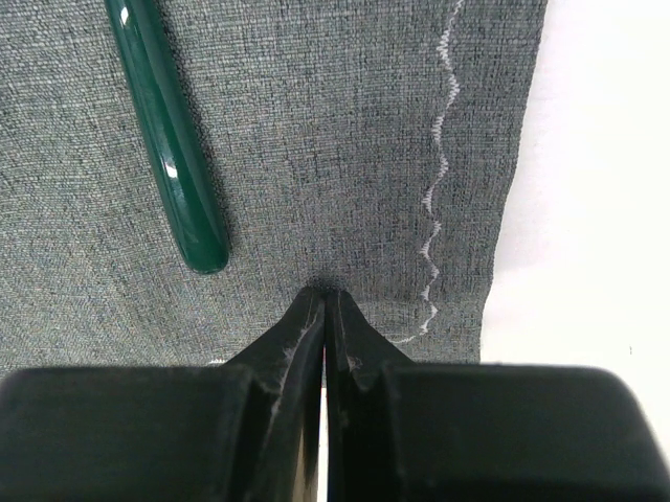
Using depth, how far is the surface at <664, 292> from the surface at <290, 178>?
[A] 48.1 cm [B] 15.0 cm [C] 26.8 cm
B
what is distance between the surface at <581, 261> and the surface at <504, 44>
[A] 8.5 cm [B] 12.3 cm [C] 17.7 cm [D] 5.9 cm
A
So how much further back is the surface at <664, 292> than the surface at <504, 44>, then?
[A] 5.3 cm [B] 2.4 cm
A
